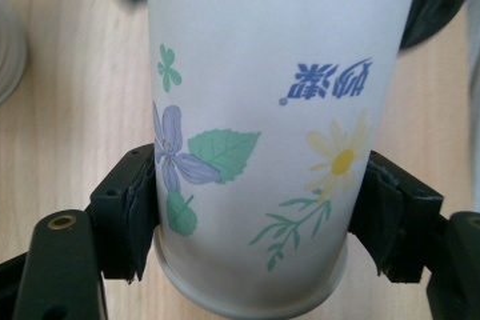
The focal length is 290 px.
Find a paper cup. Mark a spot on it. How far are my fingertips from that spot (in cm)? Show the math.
Where the fingertips would meet: at (244, 179), depth: about 11.4 cm
Paper cup: at (272, 68), depth: about 5.2 cm
Forward = object depth - fingertip depth = 5.2 - 11.4 = -6.2 cm
Right of the fingertips: about 0.0 cm
Down from the fingertips: about -2.4 cm
Distance = sqrt(forward^2 + right^2 + down^2) = sqrt((-6.2)^2 + 0.0^2 + (-2.4)^2) = 6.6 cm
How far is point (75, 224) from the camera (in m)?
0.067
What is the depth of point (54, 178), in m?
0.152
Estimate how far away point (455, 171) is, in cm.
16.8
